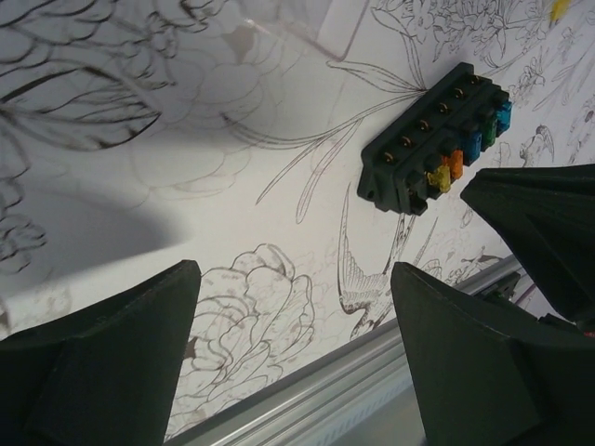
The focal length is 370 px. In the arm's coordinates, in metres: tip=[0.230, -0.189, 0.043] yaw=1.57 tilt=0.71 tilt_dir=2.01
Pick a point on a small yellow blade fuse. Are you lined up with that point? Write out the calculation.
Small yellow blade fuse: pixel (559, 16)
Going straight down, the gripper lands at: (235, 225)
Offset right in the picture ≈ 0.287 m
Offset up in the picture ≈ 0.074 m
Picture right, in the arm's axes = (cos(yaw), sin(yaw)) = (cos(1.57), sin(1.57)) = (0.001, 1.000)
Picture up, in the arm's axes = (-sin(yaw), cos(yaw)) = (-1.000, 0.001)
Move = offset right × picture right + offset up × picture up = 0.287 × (0.001, 1.000) + 0.074 × (-1.000, 0.001) = (-0.074, 0.287) m
Target = tip + move = (0.230, -0.189) + (-0.074, 0.287) = (0.156, 0.098) m
Length of the move = √((-0.074)² + 0.287²) = 0.296 m
Lined up (within 0.02 m)? 0.296 ≥ 0.02, so no
